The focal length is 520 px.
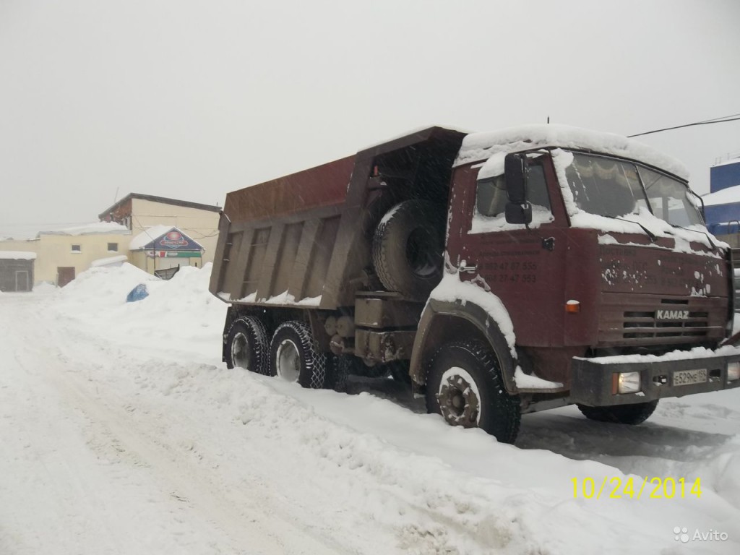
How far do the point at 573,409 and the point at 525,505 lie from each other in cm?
412

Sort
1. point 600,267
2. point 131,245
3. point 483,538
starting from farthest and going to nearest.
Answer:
1. point 131,245
2. point 600,267
3. point 483,538

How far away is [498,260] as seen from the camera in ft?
14.9

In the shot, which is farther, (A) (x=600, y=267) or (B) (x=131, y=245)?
(B) (x=131, y=245)

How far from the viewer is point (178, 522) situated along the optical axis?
3492mm

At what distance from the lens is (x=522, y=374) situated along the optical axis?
13.7 feet

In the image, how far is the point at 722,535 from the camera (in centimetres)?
289

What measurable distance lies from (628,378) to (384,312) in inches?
105

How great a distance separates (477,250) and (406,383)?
344 centimetres

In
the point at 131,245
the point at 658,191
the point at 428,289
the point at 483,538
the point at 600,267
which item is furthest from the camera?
the point at 131,245

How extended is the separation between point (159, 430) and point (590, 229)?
461cm

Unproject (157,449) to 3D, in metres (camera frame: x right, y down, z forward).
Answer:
(-2.00, 1.62, 4.89)

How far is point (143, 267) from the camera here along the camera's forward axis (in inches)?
1645

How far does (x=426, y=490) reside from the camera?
139 inches

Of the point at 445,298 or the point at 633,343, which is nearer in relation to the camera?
the point at 633,343

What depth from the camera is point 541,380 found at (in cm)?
412

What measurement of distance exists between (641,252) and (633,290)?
335 millimetres

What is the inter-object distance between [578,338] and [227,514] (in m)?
2.82

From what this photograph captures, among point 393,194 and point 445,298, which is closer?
point 445,298

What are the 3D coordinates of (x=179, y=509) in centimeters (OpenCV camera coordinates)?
(-135, 164, 368)

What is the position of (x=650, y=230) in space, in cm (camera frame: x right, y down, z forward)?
(230, -38, 426)

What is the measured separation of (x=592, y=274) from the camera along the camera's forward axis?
384cm

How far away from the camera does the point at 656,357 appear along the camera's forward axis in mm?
3986
